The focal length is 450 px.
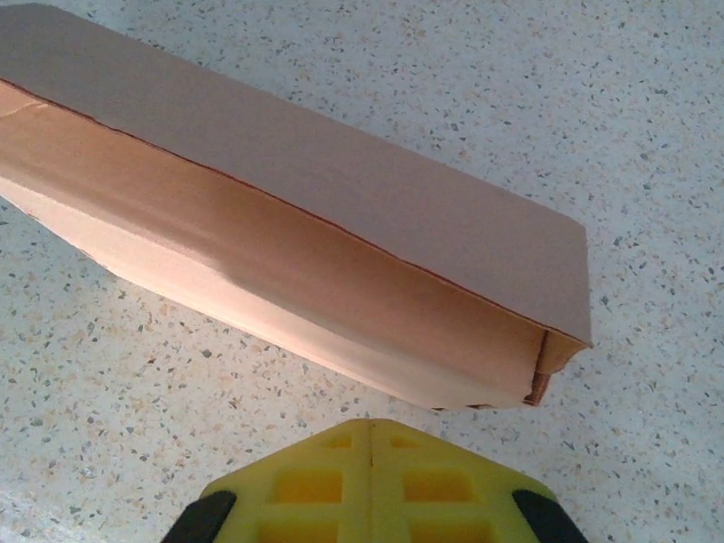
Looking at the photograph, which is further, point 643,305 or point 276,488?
point 643,305

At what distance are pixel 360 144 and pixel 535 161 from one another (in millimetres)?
156

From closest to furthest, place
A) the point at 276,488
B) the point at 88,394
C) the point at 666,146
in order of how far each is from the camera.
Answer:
the point at 276,488 < the point at 88,394 < the point at 666,146

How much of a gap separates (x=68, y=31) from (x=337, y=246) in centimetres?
8.4

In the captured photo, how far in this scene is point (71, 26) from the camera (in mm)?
108

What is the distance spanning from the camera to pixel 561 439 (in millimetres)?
189

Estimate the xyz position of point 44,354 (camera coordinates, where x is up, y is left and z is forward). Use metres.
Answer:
(-0.035, 0.134, 0.187)

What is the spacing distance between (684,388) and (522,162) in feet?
0.42

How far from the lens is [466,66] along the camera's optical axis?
0.791 feet

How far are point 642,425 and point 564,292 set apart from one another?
14.7 centimetres

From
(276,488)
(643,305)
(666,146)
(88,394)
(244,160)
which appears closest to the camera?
(276,488)

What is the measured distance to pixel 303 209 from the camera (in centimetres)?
8.6

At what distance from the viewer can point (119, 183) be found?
0.09 meters

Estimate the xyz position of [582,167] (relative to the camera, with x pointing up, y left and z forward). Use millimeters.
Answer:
(53, -113, 228)

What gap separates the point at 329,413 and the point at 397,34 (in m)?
0.20

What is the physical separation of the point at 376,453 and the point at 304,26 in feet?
0.77

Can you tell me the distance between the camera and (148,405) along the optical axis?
184 millimetres

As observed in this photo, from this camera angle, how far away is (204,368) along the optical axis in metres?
0.19

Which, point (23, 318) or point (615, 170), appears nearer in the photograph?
point (23, 318)

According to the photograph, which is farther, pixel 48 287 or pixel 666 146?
pixel 666 146

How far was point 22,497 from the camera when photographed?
0.562ft

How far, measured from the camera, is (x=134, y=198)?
0.307 ft

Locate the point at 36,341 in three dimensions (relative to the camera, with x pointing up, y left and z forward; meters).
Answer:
(-0.030, 0.138, 0.188)
